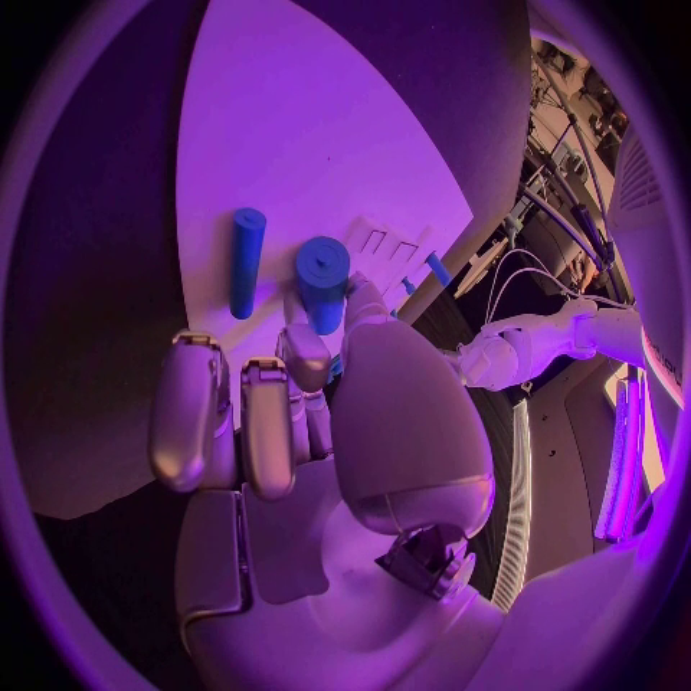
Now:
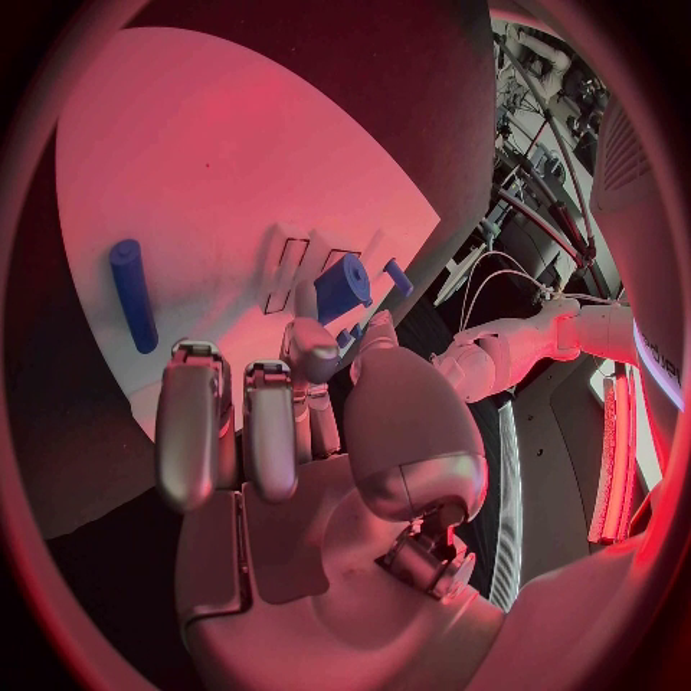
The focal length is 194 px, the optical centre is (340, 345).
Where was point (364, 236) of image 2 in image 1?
[417, 231]
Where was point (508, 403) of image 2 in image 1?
[524, 401]
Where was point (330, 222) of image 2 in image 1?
[397, 218]
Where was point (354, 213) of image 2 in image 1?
[414, 211]
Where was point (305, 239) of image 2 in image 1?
[383, 232]
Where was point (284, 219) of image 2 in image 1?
[367, 212]
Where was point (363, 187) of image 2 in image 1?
[424, 190]
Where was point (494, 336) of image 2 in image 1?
[518, 329]
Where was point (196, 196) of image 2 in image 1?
[312, 181]
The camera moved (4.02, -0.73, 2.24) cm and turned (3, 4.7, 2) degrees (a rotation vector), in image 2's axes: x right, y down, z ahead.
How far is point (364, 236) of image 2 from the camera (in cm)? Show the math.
Match in image 1: (417, 231)
Lens distortion: too large to triangulate
Estimated depth ≈ 17.2 cm
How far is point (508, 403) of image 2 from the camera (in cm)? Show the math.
Match in image 1: (524, 401)
Lens distortion: too large to triangulate
Estimated depth ≈ 251.1 cm
